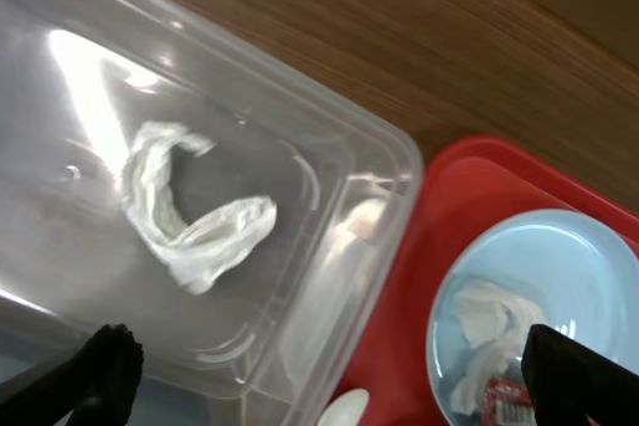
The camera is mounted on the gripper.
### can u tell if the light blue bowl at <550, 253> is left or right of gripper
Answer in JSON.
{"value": "right"}

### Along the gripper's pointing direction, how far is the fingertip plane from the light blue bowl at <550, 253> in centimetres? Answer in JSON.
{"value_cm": 18.0}

